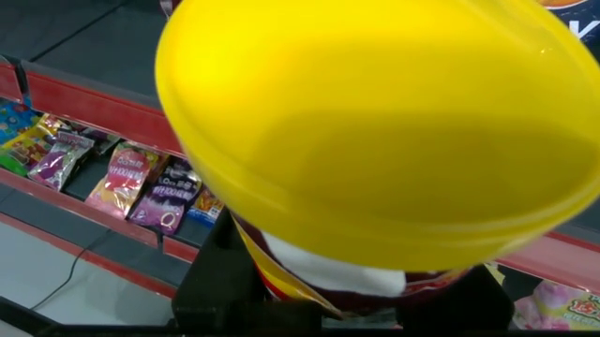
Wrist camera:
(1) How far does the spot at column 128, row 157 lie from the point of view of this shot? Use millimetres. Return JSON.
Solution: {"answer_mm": 722}
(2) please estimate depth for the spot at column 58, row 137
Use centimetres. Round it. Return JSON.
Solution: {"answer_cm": 77}
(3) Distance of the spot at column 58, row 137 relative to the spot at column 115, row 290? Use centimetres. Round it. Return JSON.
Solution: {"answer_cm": 58}
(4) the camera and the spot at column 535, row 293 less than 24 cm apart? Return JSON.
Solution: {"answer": false}
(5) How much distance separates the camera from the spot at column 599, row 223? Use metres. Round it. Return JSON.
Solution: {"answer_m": 0.22}
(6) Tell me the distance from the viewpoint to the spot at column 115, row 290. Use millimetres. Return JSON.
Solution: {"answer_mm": 1064}
